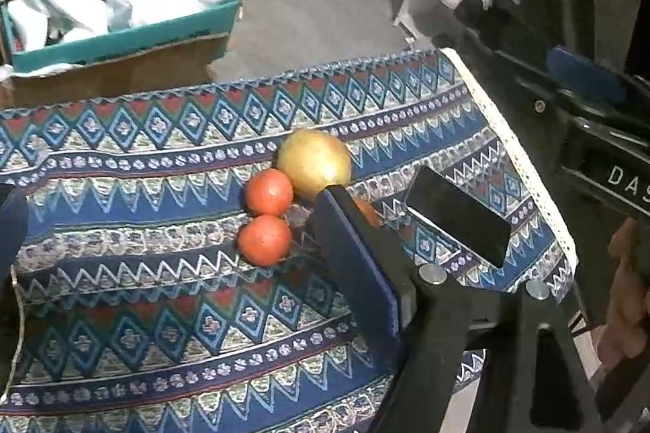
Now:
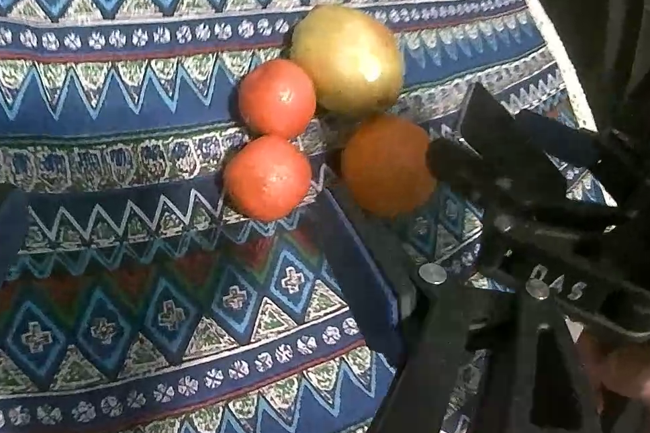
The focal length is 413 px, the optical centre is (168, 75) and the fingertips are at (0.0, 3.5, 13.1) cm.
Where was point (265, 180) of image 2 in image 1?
[262, 240]
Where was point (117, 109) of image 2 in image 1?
[170, 205]
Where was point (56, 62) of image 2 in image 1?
[130, 178]
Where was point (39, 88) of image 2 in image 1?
[121, 194]
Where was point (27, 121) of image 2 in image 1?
[116, 213]
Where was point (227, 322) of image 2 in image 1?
[246, 329]
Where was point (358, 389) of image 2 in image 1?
[339, 374]
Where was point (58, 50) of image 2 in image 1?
[130, 170]
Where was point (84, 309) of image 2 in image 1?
[157, 321]
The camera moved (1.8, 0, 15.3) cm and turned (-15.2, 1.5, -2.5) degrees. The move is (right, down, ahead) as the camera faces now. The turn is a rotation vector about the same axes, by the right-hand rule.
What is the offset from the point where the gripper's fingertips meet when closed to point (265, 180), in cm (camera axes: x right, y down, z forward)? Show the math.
In image 1: (262, 240)
Lens distortion: too large to triangulate
Depth by eye: about 19.6 cm
Right of the camera: about 4.8 cm
Down from the camera: about 5.2 cm
From the fingertips = (right, down, depth) - fingertips = (4.8, 5.2, 19.6) - (0.0, 3.5, 13.1) = (4.8, 1.7, 6.5) cm
Between the fingers? no
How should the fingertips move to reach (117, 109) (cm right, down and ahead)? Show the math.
In image 1: (170, 205)
Lens distortion: small
With the camera's turn undone = (170, 205) rotated by (15.2, -1.5, 2.5) degrees = (156, 91)
Disparity in x = 156 - 117 = 39 px
Pixels from centre = 156 - 168 = -12 px
Depth = (focal length * move right - pixels from centre * move ahead) / disparity = (413 * 1.8 - (-12) * 15.3) / 39 = (743.4 - (-183.6)) / 39 = 927 / 39 = 23.8 cm
Right of the camera = (x - centre x) * depth / focal length = (117 - 168) * 23.8 / 413 = -2.9 cm
Down from the camera = (y - centre y) * depth / focal length = (109 - 75) * 23.8 / 413 = 2.0 cm
From the fingertips = (right, down, depth) - fingertips = (-2.9, 2.0, 23.8) - (0.0, 3.5, 13.1) = (-2.9, -1.5, 10.7) cm
Between the fingers? no
